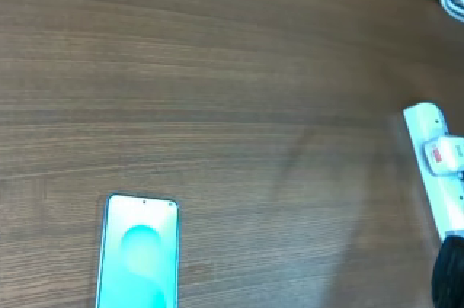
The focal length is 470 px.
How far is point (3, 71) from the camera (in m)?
0.427
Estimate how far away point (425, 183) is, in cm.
63.1
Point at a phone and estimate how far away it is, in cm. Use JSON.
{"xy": [138, 278], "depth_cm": 40.6}
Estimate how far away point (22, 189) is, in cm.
39.6
